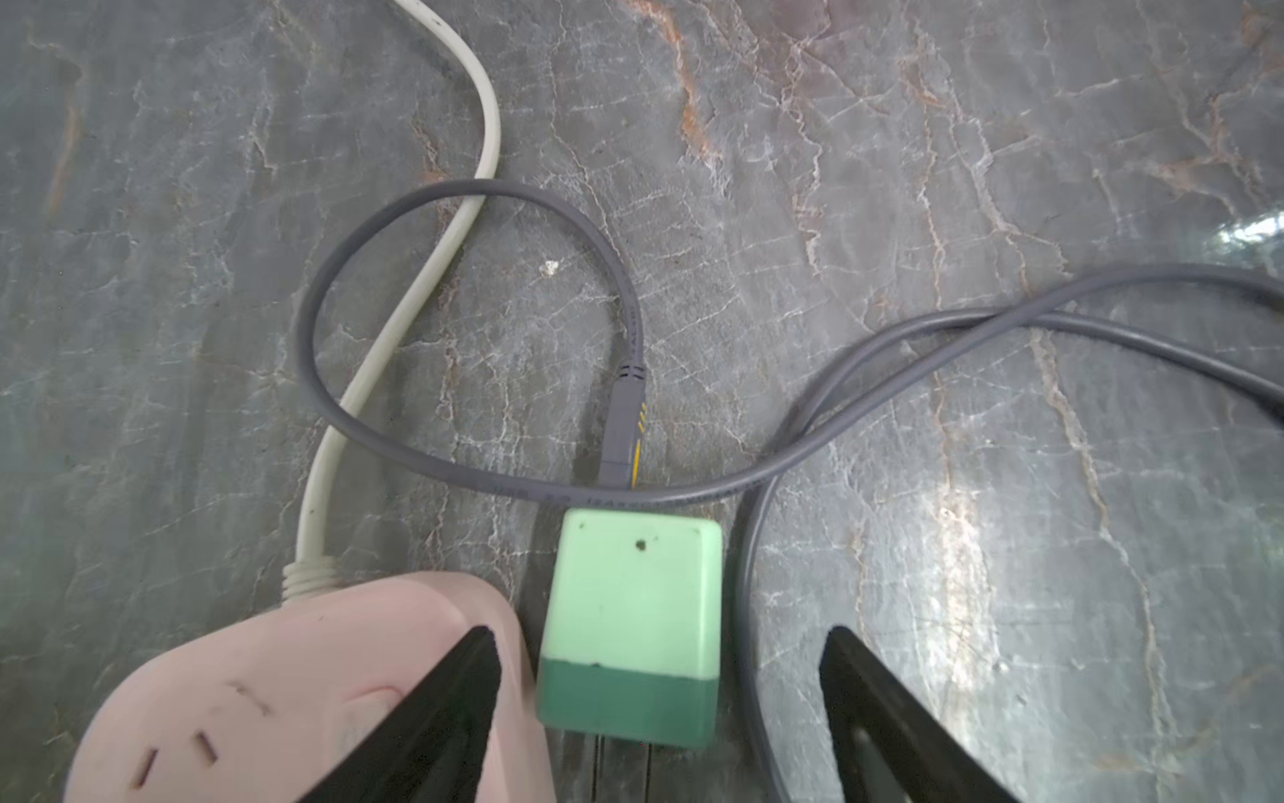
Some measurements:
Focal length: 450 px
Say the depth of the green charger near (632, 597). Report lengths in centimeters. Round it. The depth is 10 cm.
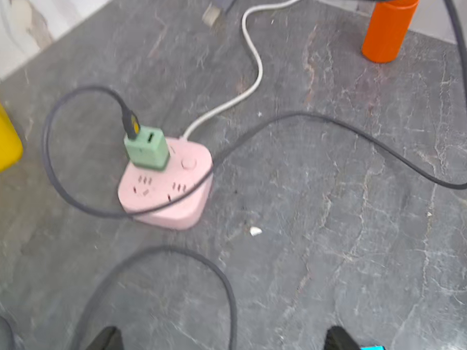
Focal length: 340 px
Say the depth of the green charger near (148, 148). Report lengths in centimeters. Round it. The depth is 37 cm.
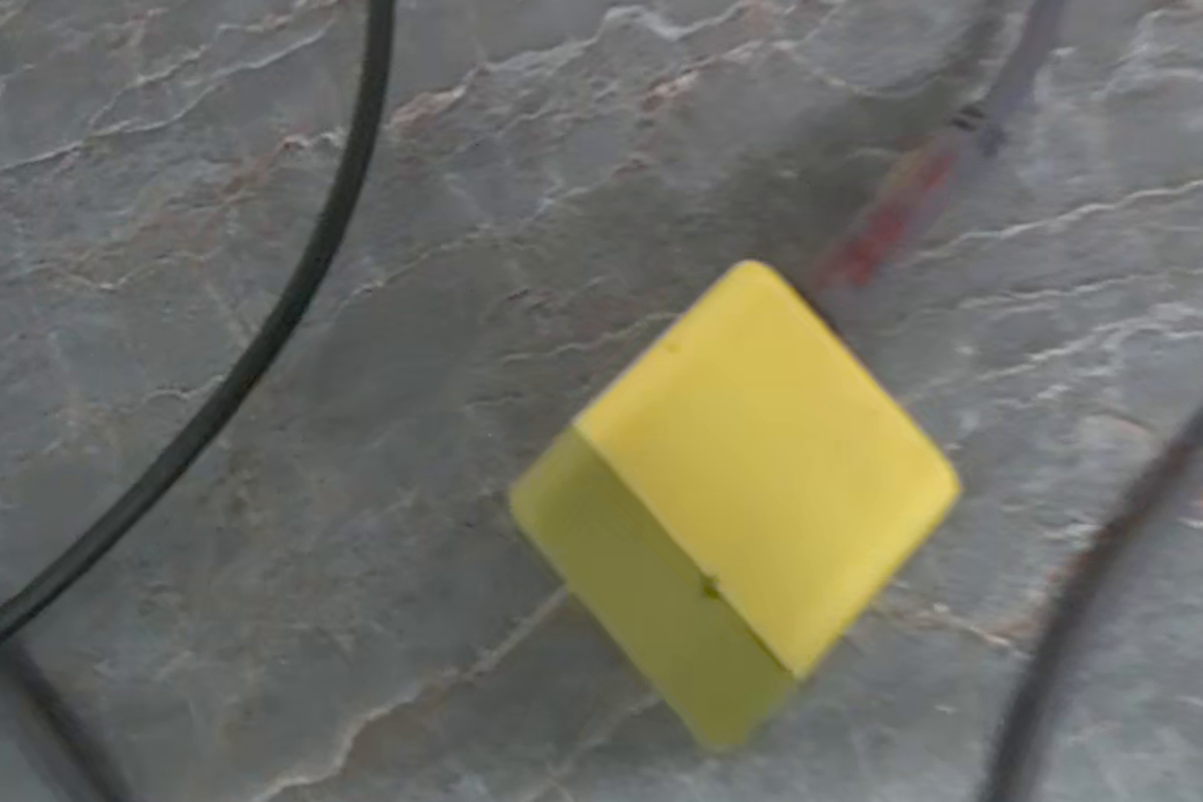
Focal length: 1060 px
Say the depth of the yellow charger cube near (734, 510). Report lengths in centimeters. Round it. The depth is 13 cm.
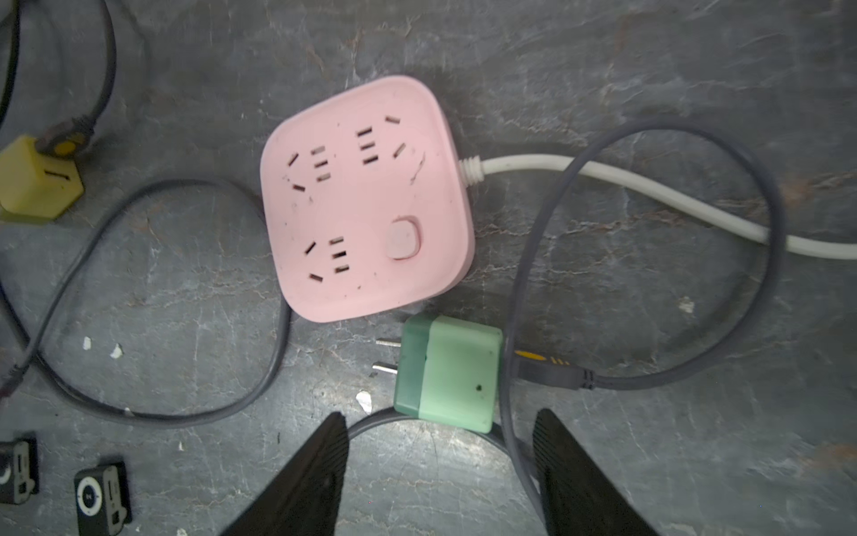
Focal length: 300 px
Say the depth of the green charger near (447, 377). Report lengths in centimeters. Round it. The depth is 13 cm.
